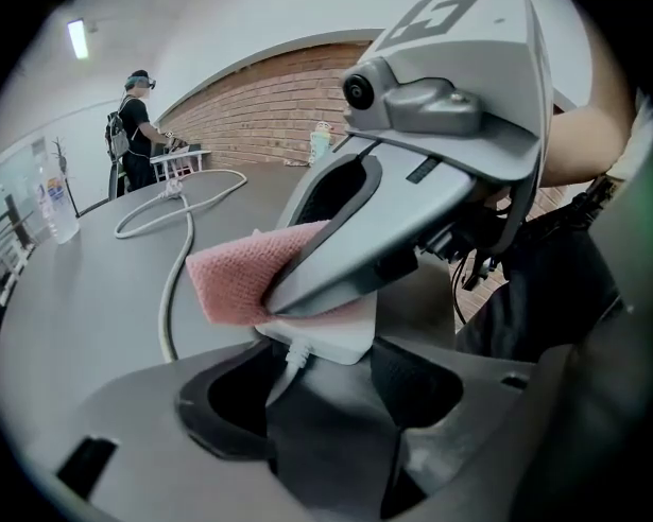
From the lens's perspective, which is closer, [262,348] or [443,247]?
[262,348]

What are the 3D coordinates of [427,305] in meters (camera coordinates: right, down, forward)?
(0.113, 0.049, 0.159)

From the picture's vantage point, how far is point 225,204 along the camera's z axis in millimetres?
270

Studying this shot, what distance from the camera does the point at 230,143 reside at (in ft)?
3.569

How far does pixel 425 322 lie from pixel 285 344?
0.440ft

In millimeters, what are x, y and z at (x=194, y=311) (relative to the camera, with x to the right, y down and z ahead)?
(-110, 42, 108)

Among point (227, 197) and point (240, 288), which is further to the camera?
point (227, 197)

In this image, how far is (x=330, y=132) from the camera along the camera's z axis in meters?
0.709

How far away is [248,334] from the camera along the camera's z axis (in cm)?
10.7

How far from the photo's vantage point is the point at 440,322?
0.143 metres

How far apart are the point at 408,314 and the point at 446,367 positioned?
0.126m

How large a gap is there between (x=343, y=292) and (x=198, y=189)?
1.493ft

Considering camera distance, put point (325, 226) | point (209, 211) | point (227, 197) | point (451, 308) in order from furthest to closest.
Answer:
point (227, 197)
point (209, 211)
point (451, 308)
point (325, 226)

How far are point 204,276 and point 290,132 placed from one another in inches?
43.33

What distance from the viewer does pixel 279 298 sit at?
9.0 cm

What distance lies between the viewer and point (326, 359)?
0.344 ft

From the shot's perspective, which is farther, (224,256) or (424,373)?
(224,256)

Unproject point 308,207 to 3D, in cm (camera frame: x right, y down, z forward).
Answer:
(-1.2, -3.7, 10.6)

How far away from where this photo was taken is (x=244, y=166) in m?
0.583

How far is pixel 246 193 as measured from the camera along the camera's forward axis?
327 mm

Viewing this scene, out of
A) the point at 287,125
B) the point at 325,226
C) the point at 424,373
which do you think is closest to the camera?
the point at 424,373

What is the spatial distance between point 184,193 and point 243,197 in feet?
0.554

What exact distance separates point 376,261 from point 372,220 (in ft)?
0.060
